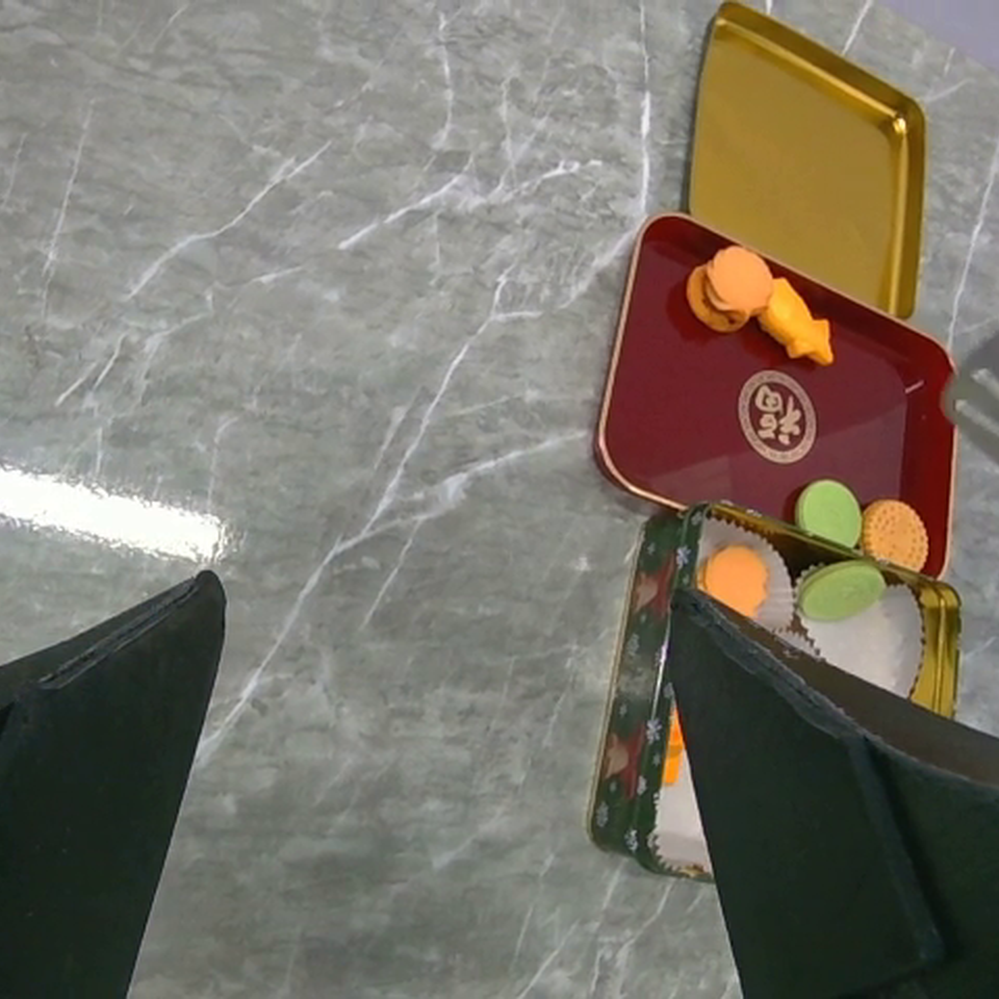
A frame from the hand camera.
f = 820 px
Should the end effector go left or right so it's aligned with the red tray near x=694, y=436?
Right.
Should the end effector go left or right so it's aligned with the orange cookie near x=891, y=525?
Right.
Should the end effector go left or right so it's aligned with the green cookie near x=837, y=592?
Right.
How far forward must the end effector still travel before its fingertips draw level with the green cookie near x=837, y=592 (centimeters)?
About 16.0cm.
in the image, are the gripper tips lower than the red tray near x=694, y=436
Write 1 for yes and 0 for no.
1.
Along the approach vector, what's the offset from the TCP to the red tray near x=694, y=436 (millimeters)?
About 237mm.
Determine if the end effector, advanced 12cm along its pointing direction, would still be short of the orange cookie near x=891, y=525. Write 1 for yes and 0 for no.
1
